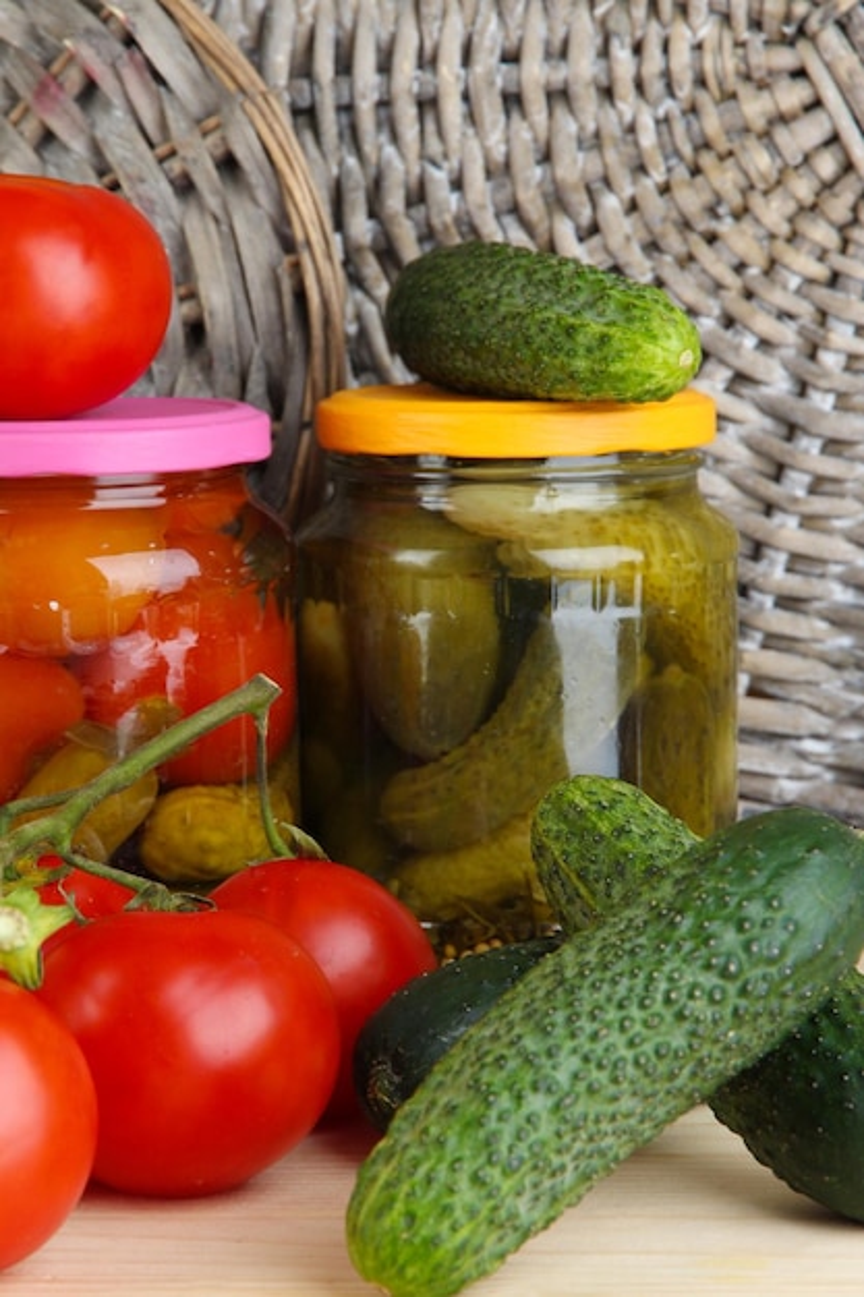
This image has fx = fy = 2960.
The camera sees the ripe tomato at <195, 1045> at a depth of 0.52 metres.
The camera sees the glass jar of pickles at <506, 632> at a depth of 0.62 metres.
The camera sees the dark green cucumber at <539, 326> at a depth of 0.62 metres.
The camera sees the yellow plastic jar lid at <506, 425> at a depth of 0.61 metres.
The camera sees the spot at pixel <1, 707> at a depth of 0.59 metres.
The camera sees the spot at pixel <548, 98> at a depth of 0.72 metres.
